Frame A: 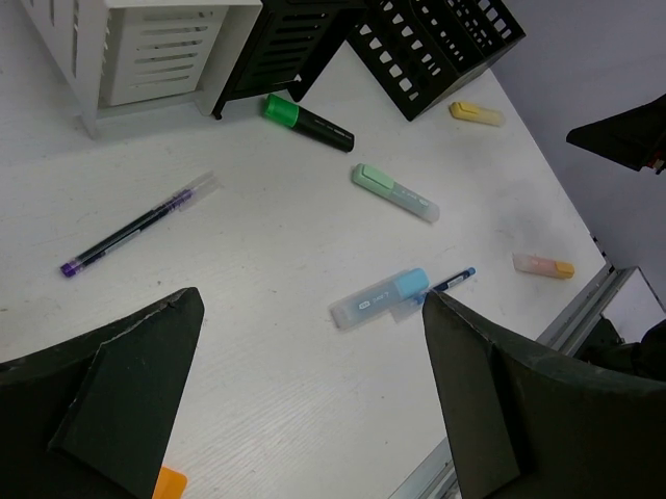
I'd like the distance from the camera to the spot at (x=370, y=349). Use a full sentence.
The distance from the camera to the spot at (x=370, y=349) comes out to 38.5 centimetres.

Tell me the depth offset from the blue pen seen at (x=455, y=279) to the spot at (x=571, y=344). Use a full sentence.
Relative to the camera, the spot at (x=571, y=344) is deeper than the blue pen seen at (x=455, y=279) by 7.8 centimetres.

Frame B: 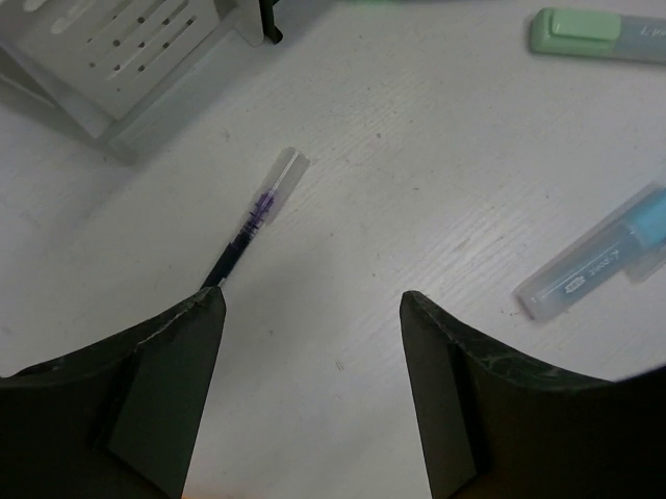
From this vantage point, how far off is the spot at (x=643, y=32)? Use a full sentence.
The distance from the camera to the spot at (x=643, y=32) comes out to 23.2 centimetres.

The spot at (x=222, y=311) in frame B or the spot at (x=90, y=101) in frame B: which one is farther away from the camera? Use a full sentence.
Given the spot at (x=222, y=311) in frame B and the spot at (x=90, y=101) in frame B, the farther one from the lens is the spot at (x=90, y=101) in frame B.

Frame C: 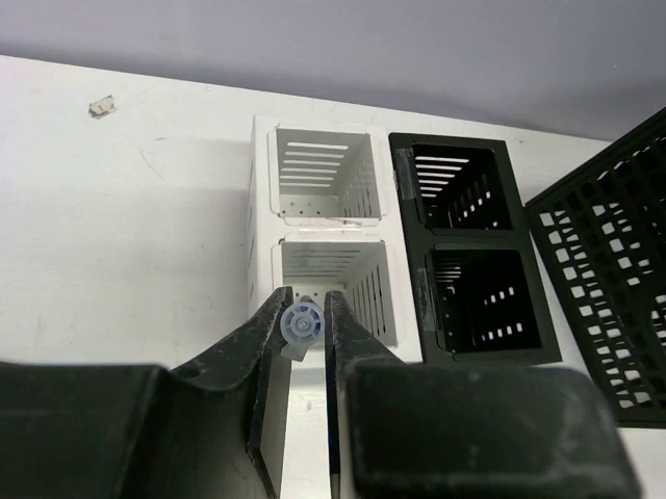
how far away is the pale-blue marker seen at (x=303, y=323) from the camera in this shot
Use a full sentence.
The z-distance from the camera to the pale-blue marker seen at (x=303, y=323) is 12.4 centimetres.

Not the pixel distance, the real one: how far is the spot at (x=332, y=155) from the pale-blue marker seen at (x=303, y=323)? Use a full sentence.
The distance separating the spot at (x=332, y=155) and the pale-blue marker seen at (x=303, y=323) is roughly 24.6 centimetres.

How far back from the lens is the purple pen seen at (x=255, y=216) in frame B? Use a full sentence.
The picture puts the purple pen seen at (x=255, y=216) in frame B at a depth of 23.4 centimetres.

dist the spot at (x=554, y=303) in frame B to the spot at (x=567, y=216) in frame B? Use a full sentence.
The spot at (x=554, y=303) in frame B and the spot at (x=567, y=216) in frame B sit about 5.3 centimetres from each other.

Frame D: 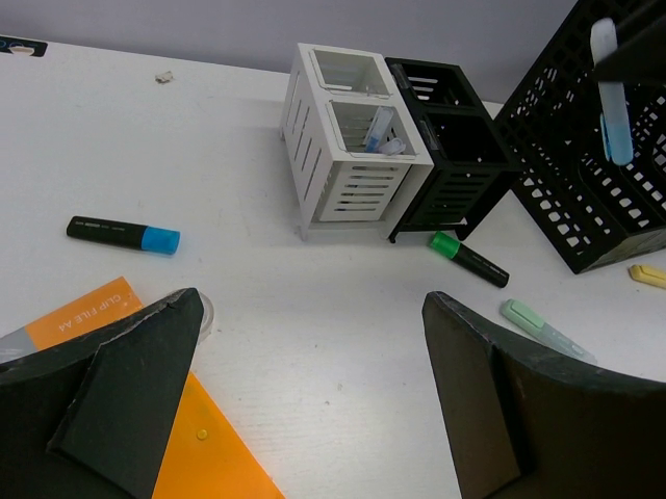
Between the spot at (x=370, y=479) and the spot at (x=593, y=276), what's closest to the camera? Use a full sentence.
Of the spot at (x=370, y=479) and the spot at (x=593, y=276), the shallower in depth is the spot at (x=370, y=479).

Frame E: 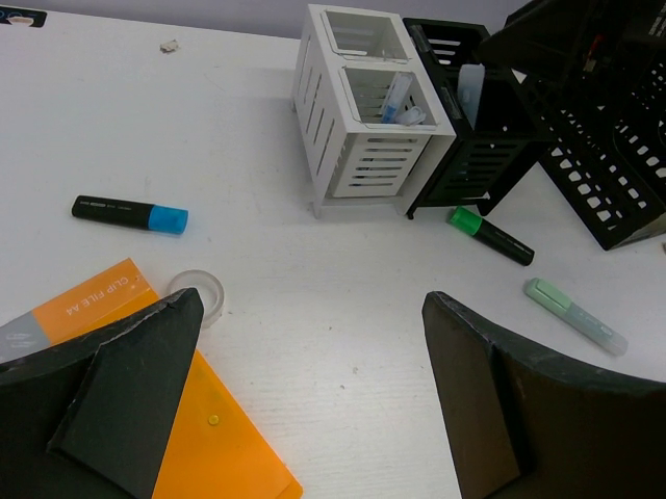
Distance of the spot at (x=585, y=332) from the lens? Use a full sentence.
The spot at (x=585, y=332) is at a depth of 44.1 centimetres.

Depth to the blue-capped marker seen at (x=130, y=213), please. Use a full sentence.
The z-distance from the camera to the blue-capped marker seen at (x=130, y=213) is 39.2 centimetres.

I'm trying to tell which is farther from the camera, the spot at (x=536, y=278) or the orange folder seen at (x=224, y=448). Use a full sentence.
Of the spot at (x=536, y=278) and the orange folder seen at (x=224, y=448), the more distant from the viewpoint is the spot at (x=536, y=278).

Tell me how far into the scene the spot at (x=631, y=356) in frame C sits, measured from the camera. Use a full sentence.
From where the picture was taken, the spot at (x=631, y=356) in frame C is about 39.3 centimetres away.

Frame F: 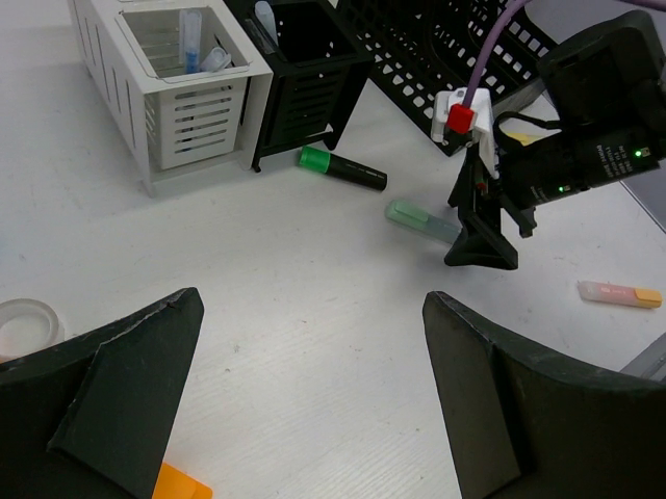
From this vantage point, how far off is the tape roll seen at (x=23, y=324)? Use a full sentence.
The camera is separated from the tape roll seen at (x=23, y=324) by 31.1 centimetres.

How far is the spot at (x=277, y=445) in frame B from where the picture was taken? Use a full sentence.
The camera sees the spot at (x=277, y=445) in frame B at a depth of 24.0 centimetres.

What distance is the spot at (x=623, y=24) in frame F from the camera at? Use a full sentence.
Relative to the camera, the spot at (x=623, y=24) in frame F sits at a depth of 26.6 centimetres.

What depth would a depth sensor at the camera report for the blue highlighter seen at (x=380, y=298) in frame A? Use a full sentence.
The blue highlighter seen at (x=380, y=298) in frame A lies at roughly 39.3 centimetres from the camera.

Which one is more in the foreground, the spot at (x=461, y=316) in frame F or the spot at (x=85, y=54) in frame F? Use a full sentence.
Between the spot at (x=461, y=316) in frame F and the spot at (x=85, y=54) in frame F, the one closer to the camera is the spot at (x=461, y=316) in frame F.

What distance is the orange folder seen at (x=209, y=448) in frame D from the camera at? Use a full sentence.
The distance between the lens and the orange folder seen at (x=209, y=448) in frame D is 32.8 centimetres.

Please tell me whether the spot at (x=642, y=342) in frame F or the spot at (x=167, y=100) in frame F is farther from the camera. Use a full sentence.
From the camera's viewpoint, the farther of the spot at (x=642, y=342) in frame F and the spot at (x=167, y=100) in frame F is the spot at (x=642, y=342) in frame F.

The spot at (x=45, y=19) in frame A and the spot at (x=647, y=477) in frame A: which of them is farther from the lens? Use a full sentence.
Checking the spot at (x=45, y=19) in frame A against the spot at (x=647, y=477) in frame A, the farther from the camera turns out to be the spot at (x=45, y=19) in frame A.

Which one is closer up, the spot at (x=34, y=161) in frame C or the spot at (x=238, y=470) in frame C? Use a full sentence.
Out of the spot at (x=34, y=161) in frame C and the spot at (x=238, y=470) in frame C, closest to the camera is the spot at (x=238, y=470) in frame C.

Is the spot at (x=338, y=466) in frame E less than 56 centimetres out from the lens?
Yes

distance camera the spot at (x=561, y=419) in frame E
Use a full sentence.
The z-distance from the camera to the spot at (x=561, y=419) in frame E is 6.2 centimetres.

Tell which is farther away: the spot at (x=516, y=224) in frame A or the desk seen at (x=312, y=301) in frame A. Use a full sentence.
Ranking the spot at (x=516, y=224) in frame A and the desk seen at (x=312, y=301) in frame A by depth, the farther comes out as the spot at (x=516, y=224) in frame A.

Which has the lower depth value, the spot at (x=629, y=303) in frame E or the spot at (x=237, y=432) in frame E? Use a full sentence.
Of the spot at (x=629, y=303) in frame E and the spot at (x=237, y=432) in frame E, the shallower in depth is the spot at (x=237, y=432) in frame E.

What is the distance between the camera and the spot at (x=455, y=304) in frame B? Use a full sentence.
The camera sees the spot at (x=455, y=304) in frame B at a depth of 24.3 centimetres.

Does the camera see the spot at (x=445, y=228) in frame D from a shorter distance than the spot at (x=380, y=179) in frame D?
No

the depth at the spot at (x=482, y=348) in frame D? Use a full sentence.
By my estimate, the spot at (x=482, y=348) in frame D is 9.3 centimetres from the camera.

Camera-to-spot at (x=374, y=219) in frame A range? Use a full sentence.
From where the picture was taken, the spot at (x=374, y=219) in frame A is about 44.4 centimetres away.

